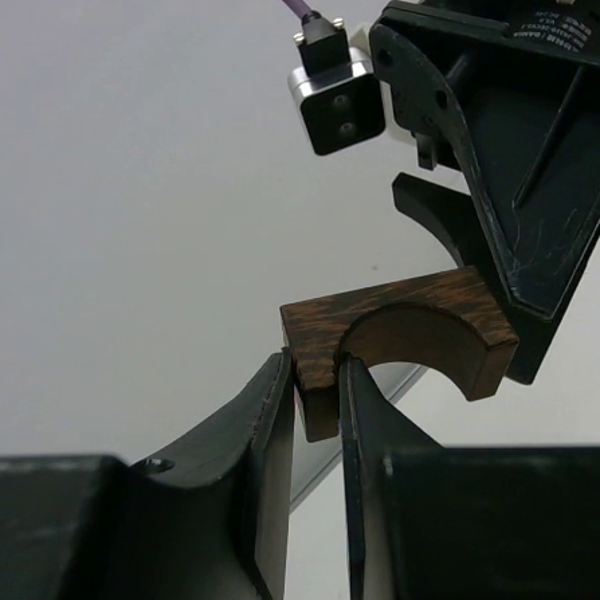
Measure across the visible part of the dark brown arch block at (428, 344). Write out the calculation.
Actual size ≈ 6.0 cm
Edge pixels: (296, 374), (510, 327)
Size in the image = √((510 − 296)² + (374 − 327)²) = 219 px
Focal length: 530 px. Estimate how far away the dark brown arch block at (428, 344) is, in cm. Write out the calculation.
Distance = focal length × actual size ÷ size in the image = 530 × 6.0 ÷ 219 = 14.5 cm
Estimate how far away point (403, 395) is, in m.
0.757
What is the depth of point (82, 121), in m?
0.630
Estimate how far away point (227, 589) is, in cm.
6.7
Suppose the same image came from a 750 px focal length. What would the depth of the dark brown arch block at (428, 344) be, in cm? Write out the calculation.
Distance = focal length × actual size ÷ size in the image = 750 × 6.0 ÷ 219 = 20.5 cm
